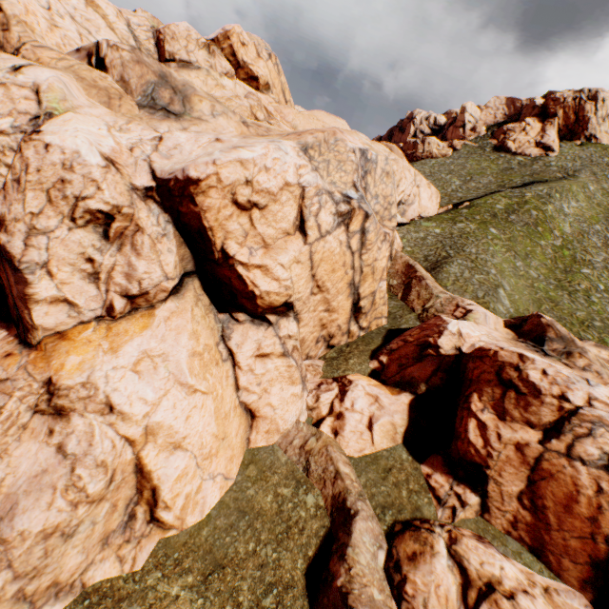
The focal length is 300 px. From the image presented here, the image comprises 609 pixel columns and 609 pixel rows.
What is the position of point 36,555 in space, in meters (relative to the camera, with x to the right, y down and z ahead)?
(-9.18, 8.59, 10.44)

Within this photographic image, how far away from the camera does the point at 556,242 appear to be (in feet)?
133

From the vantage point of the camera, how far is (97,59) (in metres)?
21.0

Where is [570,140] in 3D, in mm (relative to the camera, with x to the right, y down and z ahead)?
(59830, -36926, 68500)

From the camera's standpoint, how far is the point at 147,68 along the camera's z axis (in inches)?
842

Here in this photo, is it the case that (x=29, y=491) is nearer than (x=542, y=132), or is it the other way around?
(x=29, y=491)

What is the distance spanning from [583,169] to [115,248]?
80.7m

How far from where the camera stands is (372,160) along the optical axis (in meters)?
22.3

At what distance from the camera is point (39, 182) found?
46.6ft

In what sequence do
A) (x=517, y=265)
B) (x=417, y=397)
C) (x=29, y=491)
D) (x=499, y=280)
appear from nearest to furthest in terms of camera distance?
(x=29, y=491)
(x=417, y=397)
(x=499, y=280)
(x=517, y=265)

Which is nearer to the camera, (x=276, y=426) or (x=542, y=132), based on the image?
(x=276, y=426)

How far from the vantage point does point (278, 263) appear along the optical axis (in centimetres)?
1738

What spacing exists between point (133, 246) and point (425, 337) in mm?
19733

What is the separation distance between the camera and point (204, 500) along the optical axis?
1427 centimetres

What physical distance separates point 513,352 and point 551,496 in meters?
6.92

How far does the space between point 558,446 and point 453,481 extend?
202 inches

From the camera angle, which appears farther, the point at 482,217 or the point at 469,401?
the point at 482,217

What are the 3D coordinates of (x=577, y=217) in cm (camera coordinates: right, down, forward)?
(4001, -1278, 4469)

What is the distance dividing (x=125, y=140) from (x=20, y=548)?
1924cm

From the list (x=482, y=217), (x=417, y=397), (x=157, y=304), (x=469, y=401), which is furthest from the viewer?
(x=482, y=217)

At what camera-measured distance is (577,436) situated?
1433 cm

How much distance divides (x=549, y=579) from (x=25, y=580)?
797 inches

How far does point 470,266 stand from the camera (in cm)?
3338
